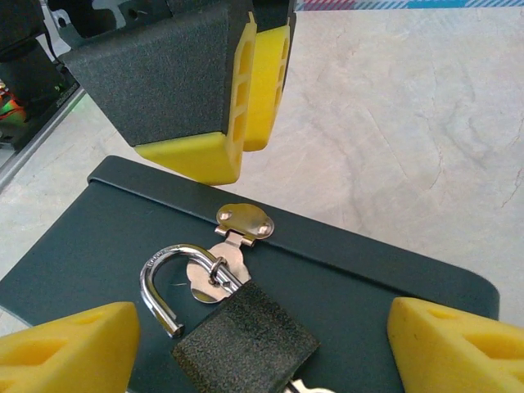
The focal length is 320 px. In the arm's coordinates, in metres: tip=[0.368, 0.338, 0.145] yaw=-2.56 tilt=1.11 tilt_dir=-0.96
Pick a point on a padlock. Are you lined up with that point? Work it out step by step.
Padlock: at (246, 348)
Going straight down, the gripper lands at: (263, 318)
Error right in the image ≈ -0.004 m
Error up in the image ≈ -0.009 m
Image right, in the arm's axes = (cos(yaw), sin(yaw)) = (cos(-2.56), sin(-2.56)) = (-0.836, -0.549)
Image up, in the arm's axes = (-sin(yaw), cos(yaw)) = (0.549, -0.836)
Move = error right · image right + error up · image up = -0.004 · (-0.836, -0.549) + (-0.009) · (0.549, -0.836) = (-0.002, 0.010) m
Target = tip + move = (0.368, 0.338) + (-0.002, 0.010) = (0.366, 0.348) m
Distance to move = √((-0.002)² + 0.010²) = 0.010 m
Lined up (within 0.02 m)? 0.010 < 0.02, so yes
